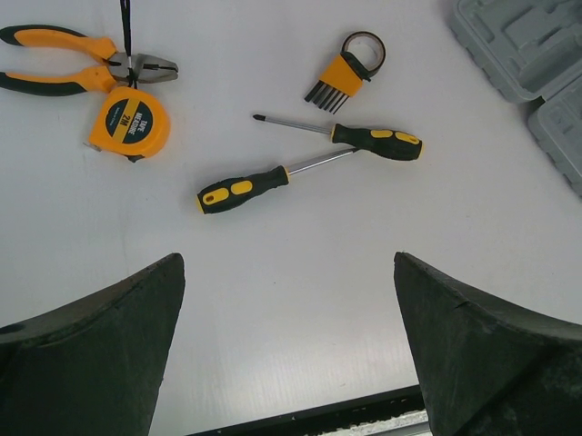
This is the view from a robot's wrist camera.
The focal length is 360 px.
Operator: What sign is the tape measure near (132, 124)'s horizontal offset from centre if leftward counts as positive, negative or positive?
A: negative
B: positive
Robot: B: positive
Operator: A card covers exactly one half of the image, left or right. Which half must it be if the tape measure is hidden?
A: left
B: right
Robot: A: left
